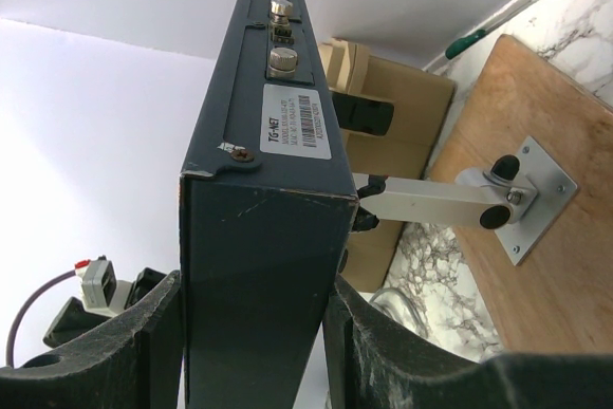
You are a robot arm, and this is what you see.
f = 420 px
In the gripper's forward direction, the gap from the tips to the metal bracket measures 178mm.
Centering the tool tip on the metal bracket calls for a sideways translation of 252mm to the right.
